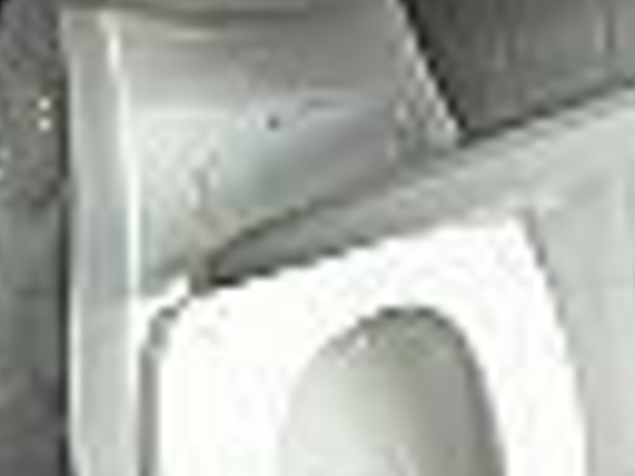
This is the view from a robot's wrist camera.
quick check: the surface at (x=540, y=233) or the surface at (x=282, y=123) closer to cam?
A: the surface at (x=282, y=123) B: the surface at (x=540, y=233)
A

quick check: the surface at (x=461, y=292) or the surface at (x=550, y=242) closer to cam?
A: the surface at (x=550, y=242) B: the surface at (x=461, y=292)
B

distance from camera to the surface at (x=381, y=74)?
A: 568 mm B: 1055 mm
A

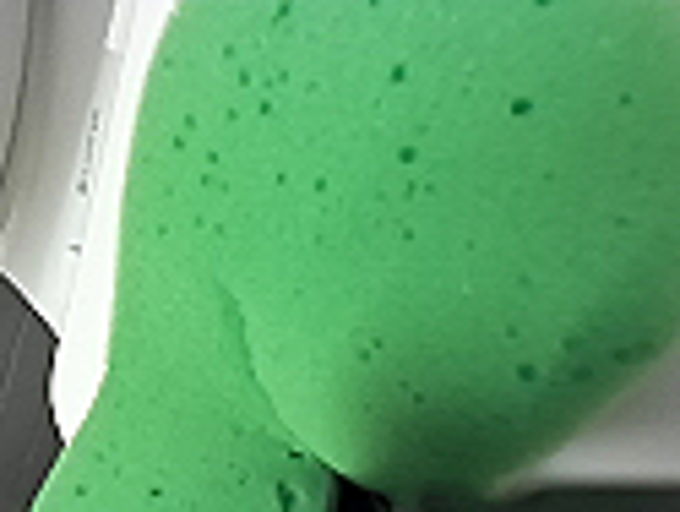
quick check: the surface at (x=8, y=204) or the surface at (x=29, y=449) closer to cam?
A: the surface at (x=8, y=204) B: the surface at (x=29, y=449)
A

distance from camera to the surface at (x=68, y=68)?
A: 265 mm B: 577 mm
A

